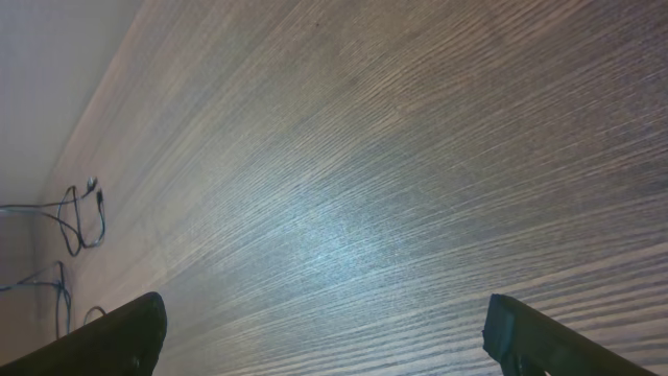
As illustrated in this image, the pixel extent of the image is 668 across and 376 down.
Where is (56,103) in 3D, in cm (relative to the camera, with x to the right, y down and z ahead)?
(-49.6, -15.1, 60.7)

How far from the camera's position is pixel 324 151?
0.909ft

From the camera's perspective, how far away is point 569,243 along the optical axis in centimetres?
17.6

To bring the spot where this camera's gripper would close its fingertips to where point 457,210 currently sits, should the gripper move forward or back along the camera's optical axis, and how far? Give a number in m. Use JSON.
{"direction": "forward", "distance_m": 0.117}

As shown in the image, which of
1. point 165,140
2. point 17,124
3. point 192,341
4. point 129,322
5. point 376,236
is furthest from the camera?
point 17,124

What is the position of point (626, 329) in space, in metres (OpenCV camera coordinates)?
(0.143, 0.069, 0.162)

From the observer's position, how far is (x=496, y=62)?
0.198 m

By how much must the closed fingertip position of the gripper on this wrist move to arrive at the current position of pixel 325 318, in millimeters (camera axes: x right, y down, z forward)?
(-4, 71, 180)

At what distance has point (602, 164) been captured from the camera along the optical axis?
168mm

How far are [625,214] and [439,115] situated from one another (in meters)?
0.109

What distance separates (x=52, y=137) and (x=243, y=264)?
0.609 m

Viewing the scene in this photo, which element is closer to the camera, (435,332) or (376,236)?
(435,332)

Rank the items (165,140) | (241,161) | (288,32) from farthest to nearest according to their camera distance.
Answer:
(165,140)
(241,161)
(288,32)

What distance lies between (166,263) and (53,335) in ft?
1.834

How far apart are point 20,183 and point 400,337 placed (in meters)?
0.936

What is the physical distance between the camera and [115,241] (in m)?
0.539

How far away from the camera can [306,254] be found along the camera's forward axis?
0.288 meters

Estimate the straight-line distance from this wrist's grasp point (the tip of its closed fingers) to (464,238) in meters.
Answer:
0.141

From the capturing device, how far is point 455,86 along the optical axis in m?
0.213

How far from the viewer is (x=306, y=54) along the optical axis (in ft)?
0.952

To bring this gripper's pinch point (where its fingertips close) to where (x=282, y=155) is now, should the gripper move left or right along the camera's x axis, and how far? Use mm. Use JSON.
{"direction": "left", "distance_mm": 44}

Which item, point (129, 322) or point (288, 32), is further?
point (288, 32)

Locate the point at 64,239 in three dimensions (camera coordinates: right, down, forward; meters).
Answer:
(-0.560, 0.110, 0.704)

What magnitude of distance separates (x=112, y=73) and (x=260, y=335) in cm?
49.6

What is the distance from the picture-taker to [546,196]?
182 millimetres

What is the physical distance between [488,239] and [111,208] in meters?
0.572

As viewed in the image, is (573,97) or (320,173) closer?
(573,97)
